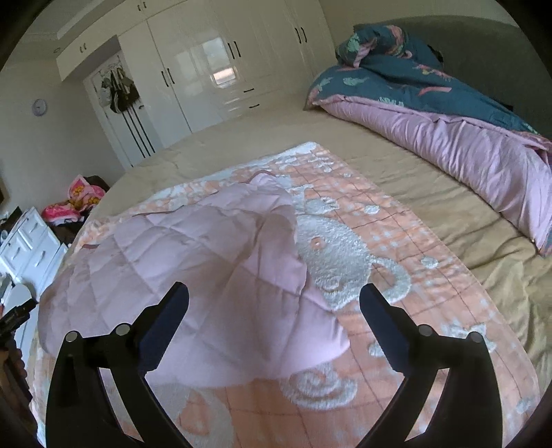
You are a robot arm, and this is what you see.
For the log: distance between the spot at pixel (165, 71) and the tan bed seen at (431, 192)?
Answer: 104.8 inches
For the log: distance between the spot at pixel (209, 65) and the spot at pixel (378, 366)?
Answer: 104.8 inches
For the log: distance between the spot at pixel (306, 207) and the spot at pixel (377, 214)?
Answer: 5.0 inches
For the log: distance between the spot at pixel (209, 103) and the spot at pixel (173, 148)?
Answer: 46.3 inches
distance camera the tan bed seen at (431, 192)
Answer: 12.5 inches
Work out how far the spot at pixel (306, 207) is from the camera's viewpoint.
Answer: 14.9 inches
how far away is the spot at pixel (378, 366) from the camera in this shot
Answer: 6.1 inches
